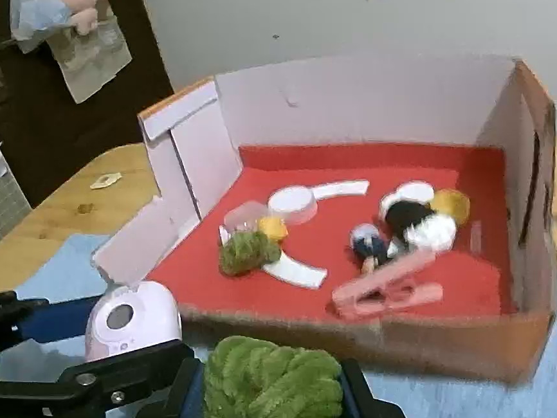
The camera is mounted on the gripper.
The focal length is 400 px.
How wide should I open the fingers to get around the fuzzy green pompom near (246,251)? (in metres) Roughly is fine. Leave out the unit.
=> 0.03
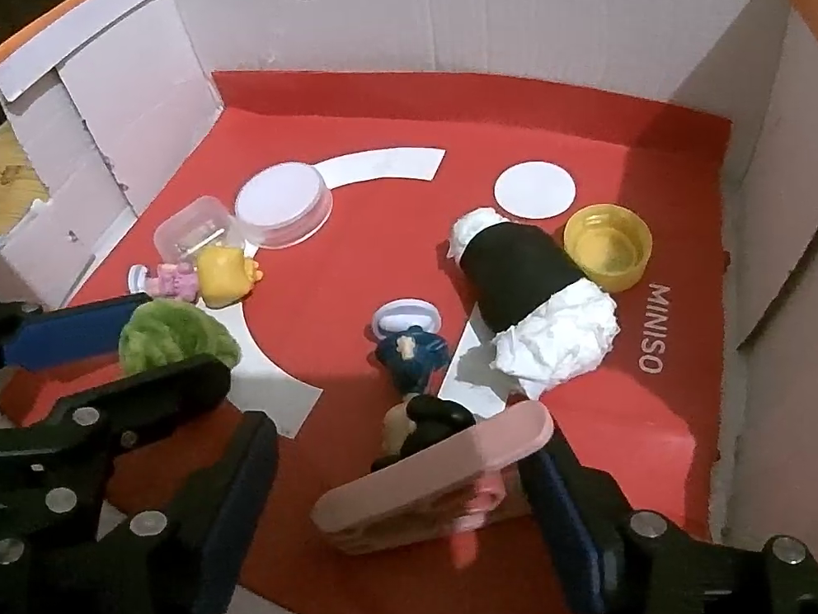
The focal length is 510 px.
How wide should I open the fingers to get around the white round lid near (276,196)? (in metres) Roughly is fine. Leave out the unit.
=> 0.04
